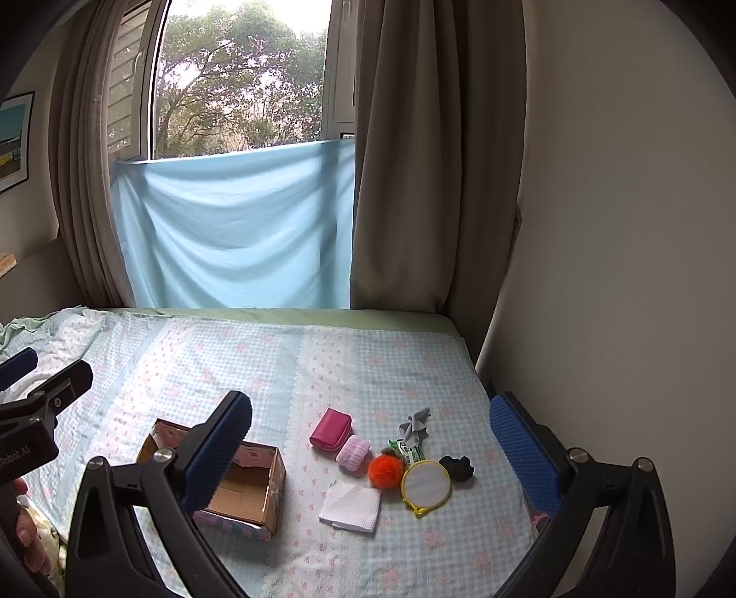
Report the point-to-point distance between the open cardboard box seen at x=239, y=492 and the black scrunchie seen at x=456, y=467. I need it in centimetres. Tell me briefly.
roughly 47.4 cm

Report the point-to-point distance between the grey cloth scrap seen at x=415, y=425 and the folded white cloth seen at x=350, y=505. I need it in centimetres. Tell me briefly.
roughly 23.9 cm

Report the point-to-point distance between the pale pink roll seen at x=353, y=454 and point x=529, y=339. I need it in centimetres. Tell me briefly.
roughly 63.7 cm

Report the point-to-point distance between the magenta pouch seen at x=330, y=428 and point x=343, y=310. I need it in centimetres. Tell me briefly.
roughly 54.4 cm

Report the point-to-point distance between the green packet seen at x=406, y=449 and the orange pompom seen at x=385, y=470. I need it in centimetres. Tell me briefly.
roughly 8.8 cm

